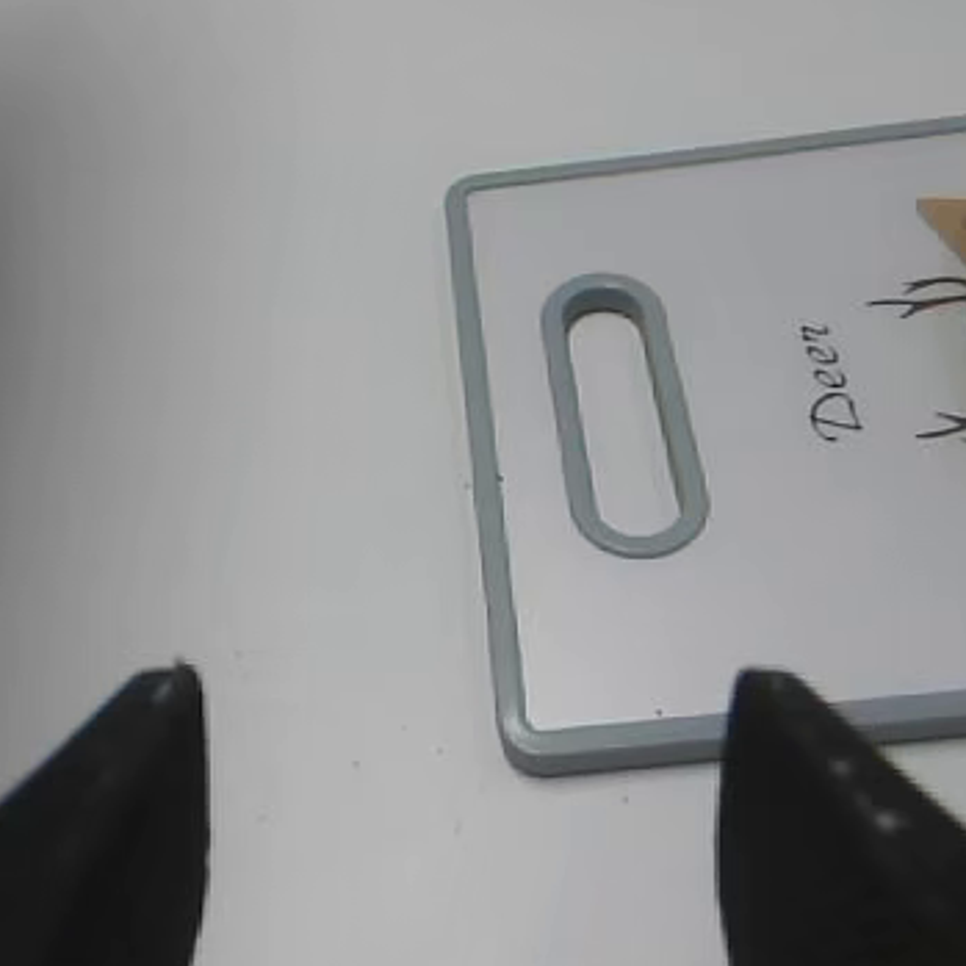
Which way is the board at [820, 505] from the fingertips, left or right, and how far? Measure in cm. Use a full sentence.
In the left-right direction, the board is displaced from the claw by 10.5 centimetres right.

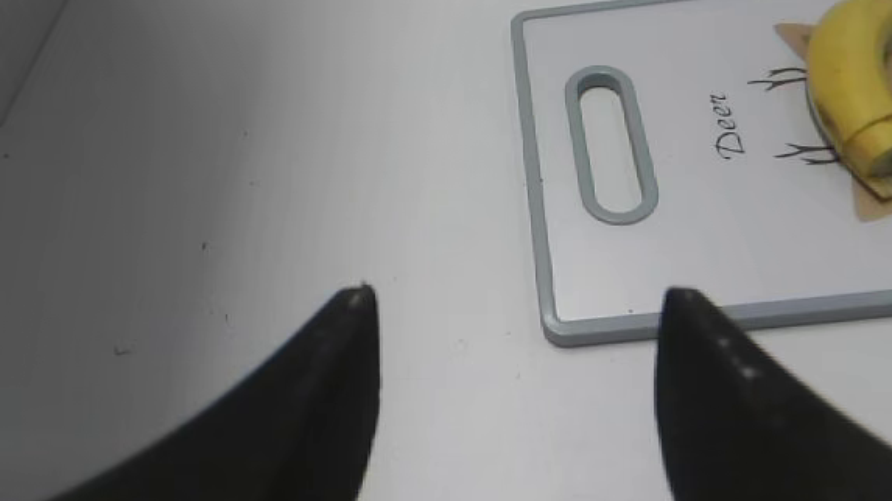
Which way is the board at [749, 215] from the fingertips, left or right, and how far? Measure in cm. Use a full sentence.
In the left-right direction, the board at [749, 215] is displaced from the claw by 11.9 centimetres right.

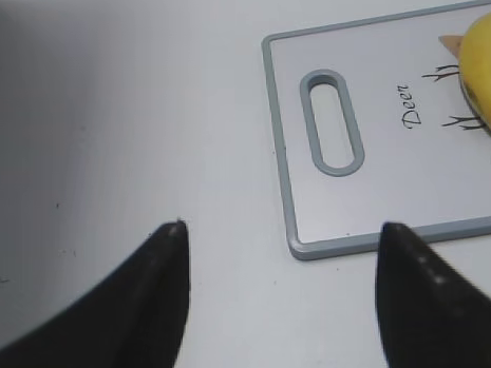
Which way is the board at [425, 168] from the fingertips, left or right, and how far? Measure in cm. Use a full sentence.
In the left-right direction, the board is displaced from the claw by 10.8 centimetres right.

